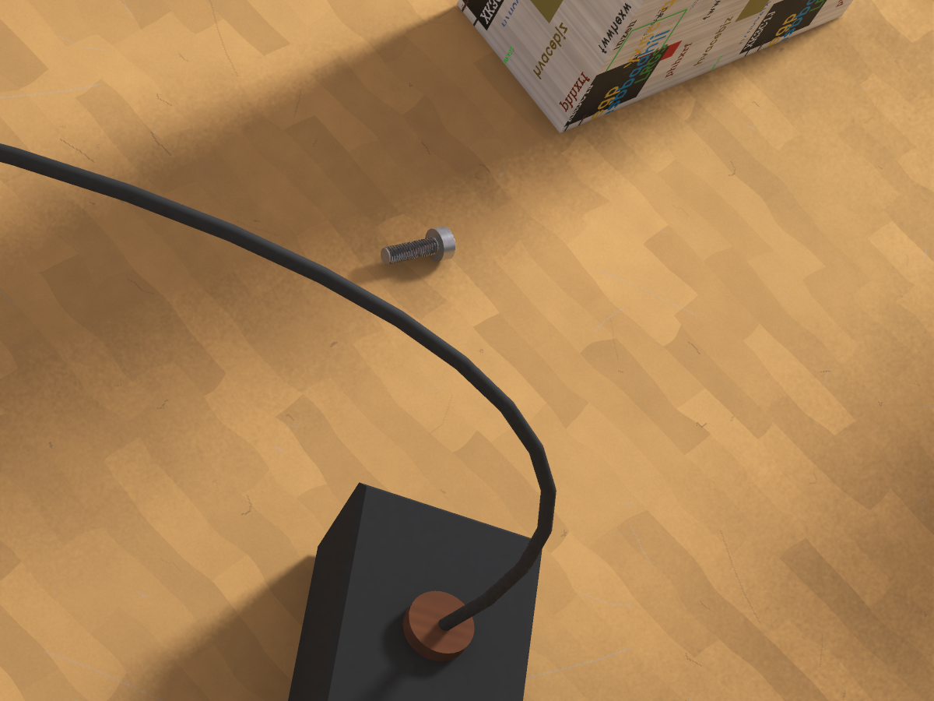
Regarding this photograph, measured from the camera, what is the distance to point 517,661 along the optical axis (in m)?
0.730

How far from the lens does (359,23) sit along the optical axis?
909 millimetres

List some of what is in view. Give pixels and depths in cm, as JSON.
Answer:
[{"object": "bolt", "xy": [430, 246], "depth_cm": 85.2}]

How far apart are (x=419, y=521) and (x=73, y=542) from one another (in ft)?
0.334

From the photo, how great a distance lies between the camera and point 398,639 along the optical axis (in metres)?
0.719

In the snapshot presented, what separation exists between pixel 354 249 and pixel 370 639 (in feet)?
0.579

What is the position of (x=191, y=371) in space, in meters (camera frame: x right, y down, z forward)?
(-0.086, 0.007, 0.797)

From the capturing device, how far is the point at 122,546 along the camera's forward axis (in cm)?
75.3

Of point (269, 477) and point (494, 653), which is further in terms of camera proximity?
point (269, 477)

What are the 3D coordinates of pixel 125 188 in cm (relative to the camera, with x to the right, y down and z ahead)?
(-7.4, -3.5, 55.5)

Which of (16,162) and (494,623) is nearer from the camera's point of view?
(16,162)

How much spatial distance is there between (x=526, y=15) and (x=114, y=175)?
16.7cm

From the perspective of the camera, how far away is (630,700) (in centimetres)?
78.9

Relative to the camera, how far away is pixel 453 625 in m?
0.716

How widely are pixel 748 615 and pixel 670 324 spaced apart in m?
0.113

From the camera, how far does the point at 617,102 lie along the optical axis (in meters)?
0.925

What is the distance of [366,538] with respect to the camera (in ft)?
2.409

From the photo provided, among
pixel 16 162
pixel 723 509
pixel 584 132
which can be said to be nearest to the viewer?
pixel 16 162
